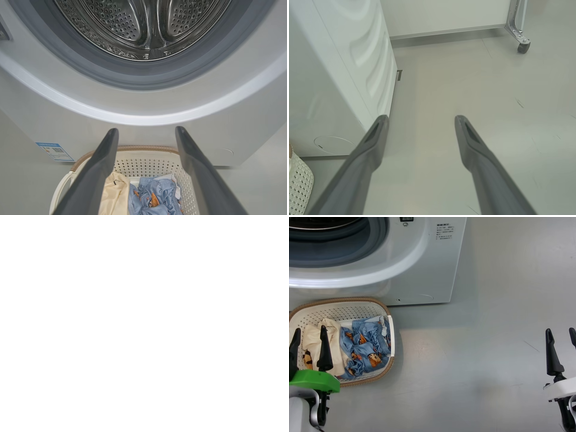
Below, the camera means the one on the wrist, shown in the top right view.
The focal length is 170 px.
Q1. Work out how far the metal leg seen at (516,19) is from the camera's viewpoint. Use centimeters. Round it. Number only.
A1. 86

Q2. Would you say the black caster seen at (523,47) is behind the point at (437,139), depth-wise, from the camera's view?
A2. Yes

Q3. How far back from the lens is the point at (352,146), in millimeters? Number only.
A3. 411

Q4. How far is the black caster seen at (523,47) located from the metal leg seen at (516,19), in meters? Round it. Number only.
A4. 0.18

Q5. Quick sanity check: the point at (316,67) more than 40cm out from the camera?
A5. No

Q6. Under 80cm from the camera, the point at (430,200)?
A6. Yes

